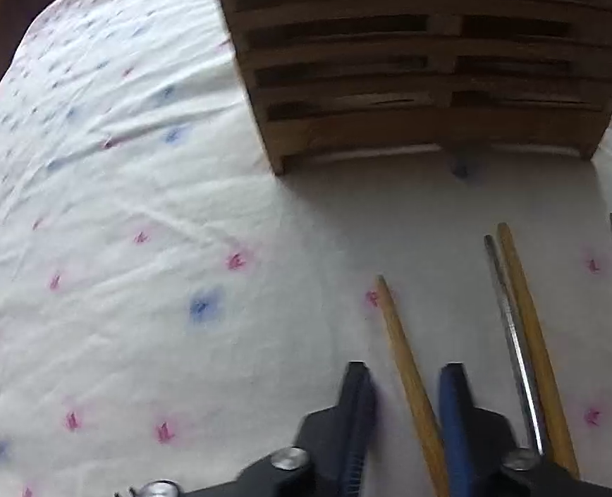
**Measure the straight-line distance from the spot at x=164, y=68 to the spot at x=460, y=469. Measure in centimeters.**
25.9 cm

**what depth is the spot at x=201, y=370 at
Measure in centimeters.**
13.6 cm

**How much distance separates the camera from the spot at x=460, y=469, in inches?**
3.0 in

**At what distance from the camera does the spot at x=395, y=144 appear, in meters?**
0.165 m

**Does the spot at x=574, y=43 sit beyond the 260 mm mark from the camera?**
No

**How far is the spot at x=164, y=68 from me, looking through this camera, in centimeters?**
24.4 cm

